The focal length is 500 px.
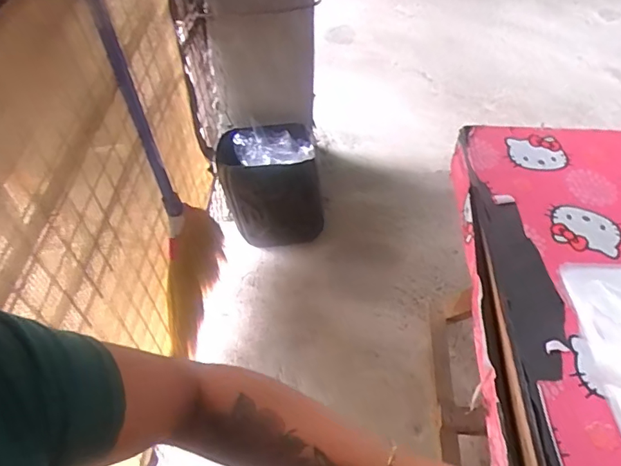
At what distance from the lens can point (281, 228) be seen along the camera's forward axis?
5.373 ft

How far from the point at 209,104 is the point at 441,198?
895 mm

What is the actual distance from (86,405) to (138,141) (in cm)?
76.7

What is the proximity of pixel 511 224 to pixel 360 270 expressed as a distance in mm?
1100

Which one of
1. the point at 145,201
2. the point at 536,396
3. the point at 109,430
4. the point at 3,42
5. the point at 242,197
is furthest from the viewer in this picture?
the point at 242,197

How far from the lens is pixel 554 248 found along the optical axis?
589 millimetres

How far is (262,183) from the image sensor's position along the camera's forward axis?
1463 mm

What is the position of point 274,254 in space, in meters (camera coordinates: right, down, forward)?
(-0.124, 0.074, 1.721)

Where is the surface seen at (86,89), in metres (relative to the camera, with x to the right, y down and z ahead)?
(-0.334, -0.213, 0.744)

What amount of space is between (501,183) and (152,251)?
2.409ft

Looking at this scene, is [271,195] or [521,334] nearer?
[521,334]

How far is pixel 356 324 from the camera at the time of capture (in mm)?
1549

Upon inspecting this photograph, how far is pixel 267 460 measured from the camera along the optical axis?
0.378 metres

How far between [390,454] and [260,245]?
54.18 inches

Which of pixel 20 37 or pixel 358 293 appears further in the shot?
pixel 358 293

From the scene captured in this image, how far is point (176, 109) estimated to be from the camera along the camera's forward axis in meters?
1.178

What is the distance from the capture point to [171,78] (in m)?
1.129

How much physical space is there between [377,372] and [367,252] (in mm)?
500

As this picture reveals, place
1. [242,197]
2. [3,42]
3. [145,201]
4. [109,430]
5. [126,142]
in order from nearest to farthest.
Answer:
[109,430], [3,42], [126,142], [145,201], [242,197]

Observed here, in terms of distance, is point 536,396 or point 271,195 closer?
point 536,396

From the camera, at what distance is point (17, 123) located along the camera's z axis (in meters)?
0.606

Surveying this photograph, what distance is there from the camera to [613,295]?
50.7cm

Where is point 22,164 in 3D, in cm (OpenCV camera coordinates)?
(-35.9, -8.5, 62.1)
